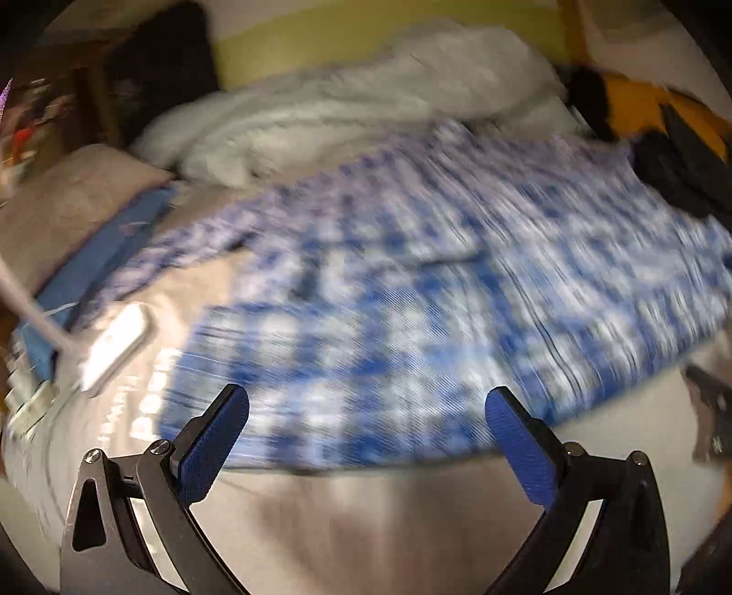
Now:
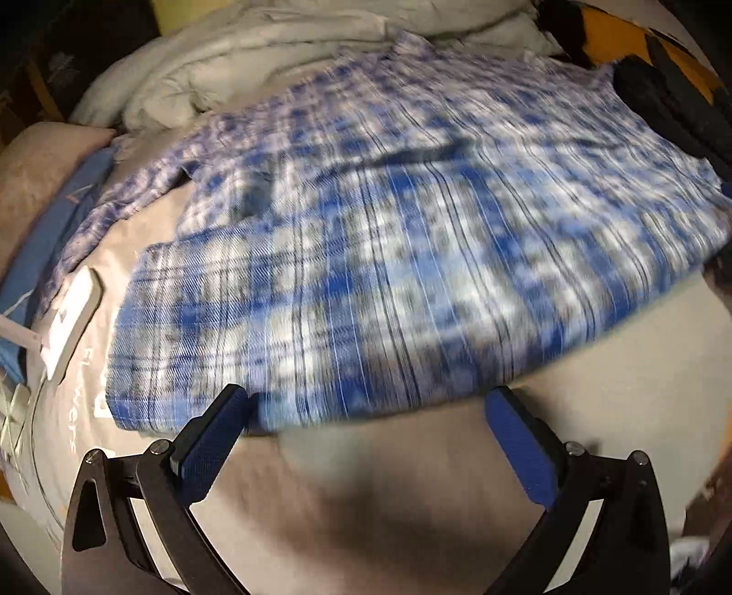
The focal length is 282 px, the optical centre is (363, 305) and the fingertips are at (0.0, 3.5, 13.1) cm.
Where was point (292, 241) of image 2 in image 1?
[336, 328]
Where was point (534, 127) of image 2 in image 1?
[552, 222]
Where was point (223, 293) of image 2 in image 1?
[273, 360]
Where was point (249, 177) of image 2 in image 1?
[302, 262]
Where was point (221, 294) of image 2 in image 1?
[272, 360]
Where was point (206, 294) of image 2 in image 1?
[258, 358]
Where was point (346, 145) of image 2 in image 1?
[388, 241]
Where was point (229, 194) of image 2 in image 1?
[285, 274]
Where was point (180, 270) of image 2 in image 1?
[239, 334]
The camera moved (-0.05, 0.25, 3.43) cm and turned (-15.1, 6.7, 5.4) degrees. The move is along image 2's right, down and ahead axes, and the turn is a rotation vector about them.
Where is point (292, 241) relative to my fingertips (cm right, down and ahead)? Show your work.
In image 1: (336, 328)
Lens distortion: too large to triangulate
Depth by eye ≈ 15.7 cm
Right of the camera ≈ -4.1 cm
Down from the camera ≈ -3.7 cm
From the fingertips = (right, down, depth) - fingertips = (-4.1, -3.7, 15.7) - (0.0, 3.5, 13.1) = (-4.1, -7.2, 2.6) cm
Between the fingers? no
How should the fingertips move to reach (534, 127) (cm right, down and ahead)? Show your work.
In image 1: (552, 222)
Lens distortion: too large to triangulate
Depth by eye ≈ 17.4 cm
Right of the camera ≈ 14.8 cm
Down from the camera ≈ -15.3 cm
From the fingertips = (right, down, depth) - fingertips = (14.8, -15.3, 17.4) - (0.0, 3.5, 13.1) = (14.8, -18.8, 4.3) cm
Between the fingers? no
